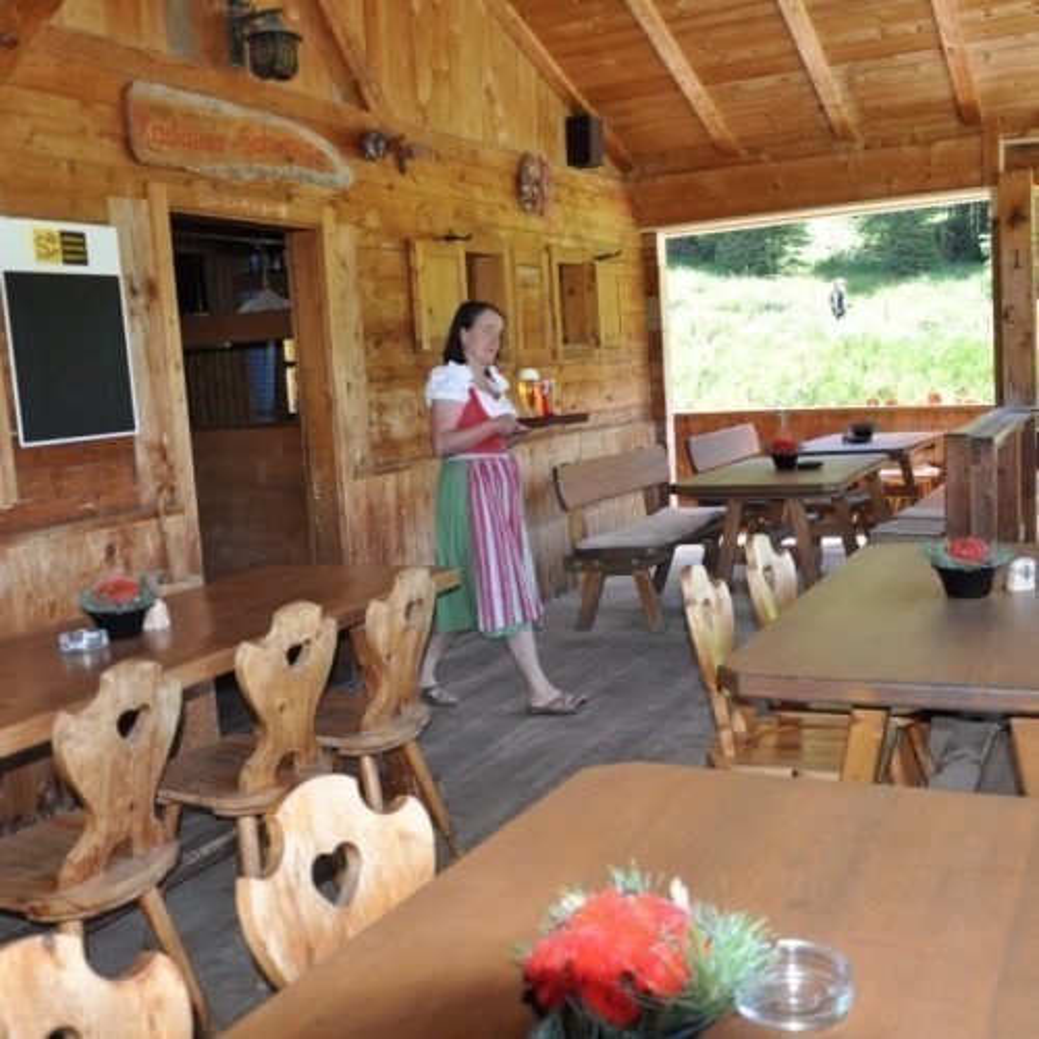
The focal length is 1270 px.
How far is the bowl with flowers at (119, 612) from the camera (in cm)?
347.9
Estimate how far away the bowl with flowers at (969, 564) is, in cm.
322.5
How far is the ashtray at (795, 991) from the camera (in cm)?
131.4
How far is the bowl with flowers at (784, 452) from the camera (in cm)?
706.6
